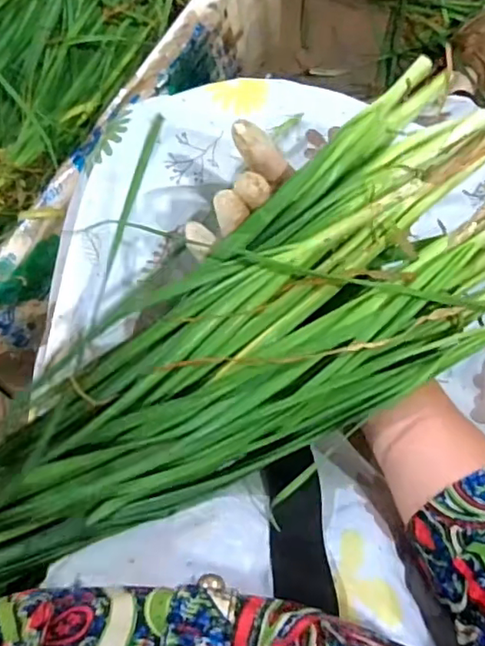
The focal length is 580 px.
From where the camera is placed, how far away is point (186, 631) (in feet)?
0.744

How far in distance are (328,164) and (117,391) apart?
182 millimetres

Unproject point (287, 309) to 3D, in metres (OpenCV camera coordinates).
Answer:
(0.024, -0.008, 0.327)

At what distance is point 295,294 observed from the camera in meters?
0.325

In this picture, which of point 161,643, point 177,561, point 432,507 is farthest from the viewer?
point 432,507

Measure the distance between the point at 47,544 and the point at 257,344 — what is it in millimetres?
170

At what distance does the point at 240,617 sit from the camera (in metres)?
0.240

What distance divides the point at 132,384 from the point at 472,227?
21.0 centimetres

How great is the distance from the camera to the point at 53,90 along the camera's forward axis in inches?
29.15

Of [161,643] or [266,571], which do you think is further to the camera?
[266,571]

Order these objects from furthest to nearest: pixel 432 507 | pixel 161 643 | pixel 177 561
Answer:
1. pixel 432 507
2. pixel 177 561
3. pixel 161 643

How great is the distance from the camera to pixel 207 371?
335 mm

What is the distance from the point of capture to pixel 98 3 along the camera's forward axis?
716 mm

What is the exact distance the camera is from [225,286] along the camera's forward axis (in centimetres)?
33.1

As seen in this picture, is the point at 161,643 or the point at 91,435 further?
the point at 91,435

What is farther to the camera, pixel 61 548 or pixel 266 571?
pixel 61 548

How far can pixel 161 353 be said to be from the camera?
1.122 ft

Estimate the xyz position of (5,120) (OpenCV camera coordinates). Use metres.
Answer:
(-0.323, -0.276, 0.767)

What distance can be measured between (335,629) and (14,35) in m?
0.774

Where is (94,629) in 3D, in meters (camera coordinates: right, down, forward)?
(-0.056, 0.115, 0.221)

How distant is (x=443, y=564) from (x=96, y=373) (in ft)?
0.727

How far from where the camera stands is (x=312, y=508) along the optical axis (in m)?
0.348

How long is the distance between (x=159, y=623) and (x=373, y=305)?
0.604 feet
